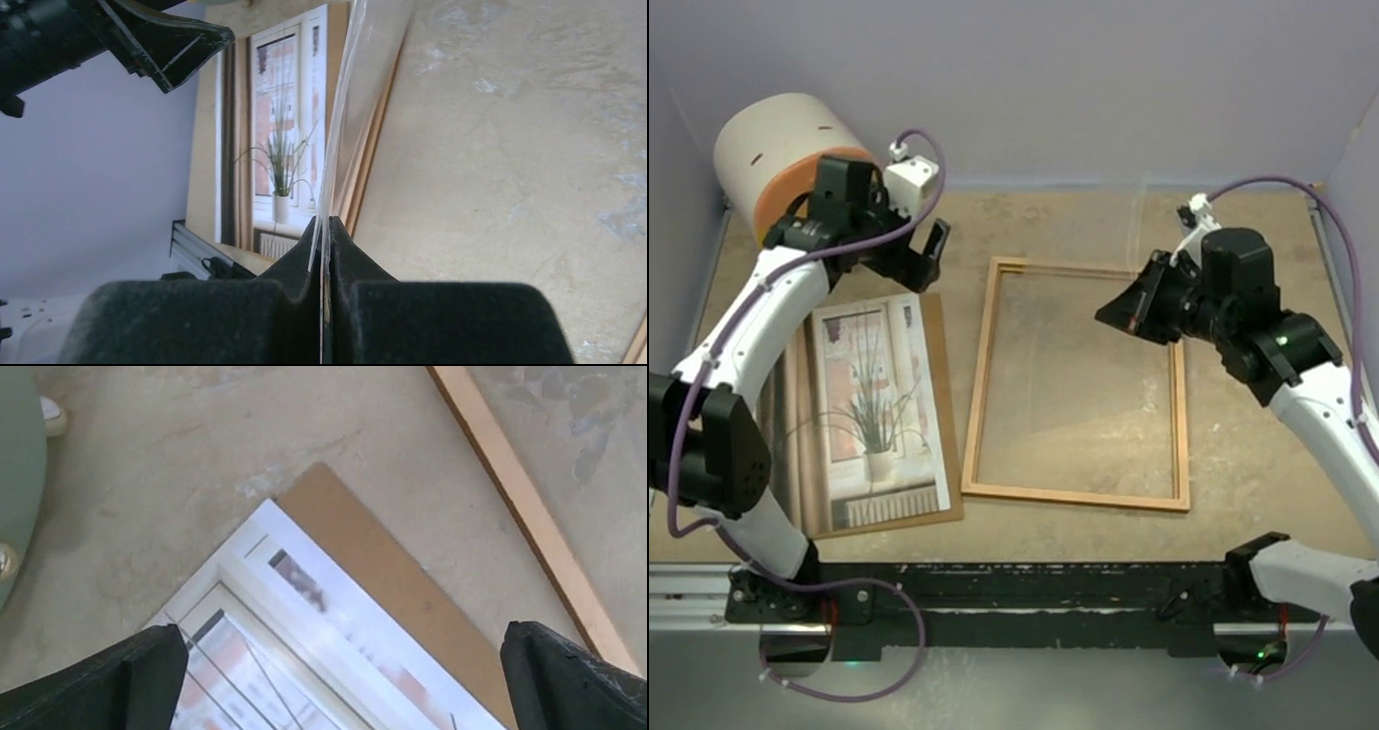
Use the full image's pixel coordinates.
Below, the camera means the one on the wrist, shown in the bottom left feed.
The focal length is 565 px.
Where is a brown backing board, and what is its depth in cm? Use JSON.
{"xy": [401, 575], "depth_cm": 33.3}
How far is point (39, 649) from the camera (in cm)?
34.1
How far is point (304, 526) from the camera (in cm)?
33.4
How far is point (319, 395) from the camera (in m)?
0.34
